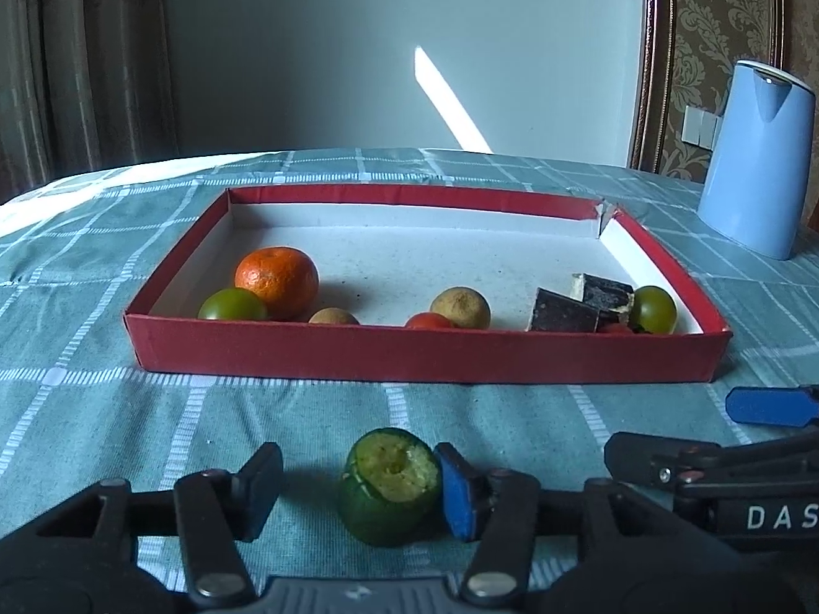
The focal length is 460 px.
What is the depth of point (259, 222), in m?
0.352
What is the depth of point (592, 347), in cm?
19.0
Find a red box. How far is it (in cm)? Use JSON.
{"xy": [393, 245], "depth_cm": 32.7}
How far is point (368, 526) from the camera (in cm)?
13.2
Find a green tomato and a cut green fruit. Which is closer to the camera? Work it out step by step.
Green tomato: pixel (231, 304), depth ≈ 20.8 cm
Cut green fruit: pixel (389, 486), depth ≈ 12.8 cm
Compare the depths: 12.8 < 20.8
Closer to the camera: cut green fruit
